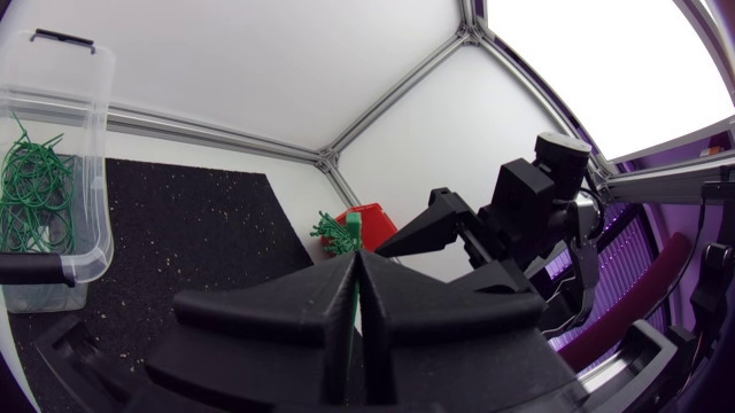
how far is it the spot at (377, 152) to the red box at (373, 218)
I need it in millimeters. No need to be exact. About 262mm
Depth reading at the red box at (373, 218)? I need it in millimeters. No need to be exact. About 789mm
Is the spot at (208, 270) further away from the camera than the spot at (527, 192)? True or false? True
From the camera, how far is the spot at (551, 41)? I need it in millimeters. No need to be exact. About 461mm
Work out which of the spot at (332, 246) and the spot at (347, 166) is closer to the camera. The spot at (332, 246)
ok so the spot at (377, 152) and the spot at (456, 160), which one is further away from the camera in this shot The spot at (377, 152)
